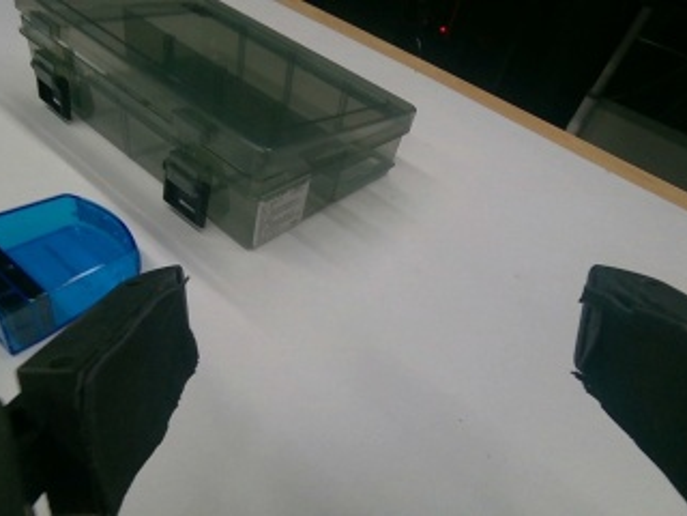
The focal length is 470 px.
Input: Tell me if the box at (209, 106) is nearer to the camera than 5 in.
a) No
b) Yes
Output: a) No
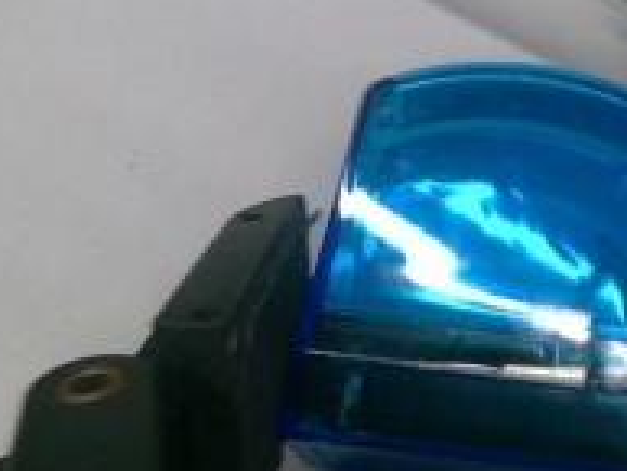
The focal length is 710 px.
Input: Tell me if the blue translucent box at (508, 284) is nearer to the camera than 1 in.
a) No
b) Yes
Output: a) No
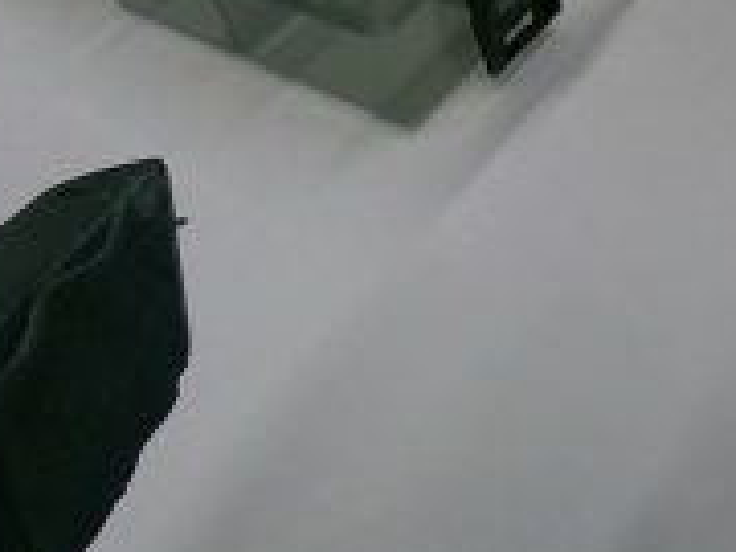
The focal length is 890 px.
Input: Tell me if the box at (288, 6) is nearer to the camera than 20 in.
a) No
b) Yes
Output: b) Yes
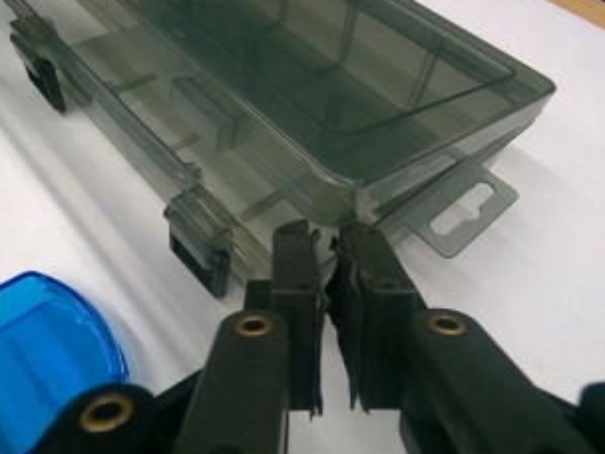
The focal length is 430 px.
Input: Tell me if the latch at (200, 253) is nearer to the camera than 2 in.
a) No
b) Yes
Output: a) No
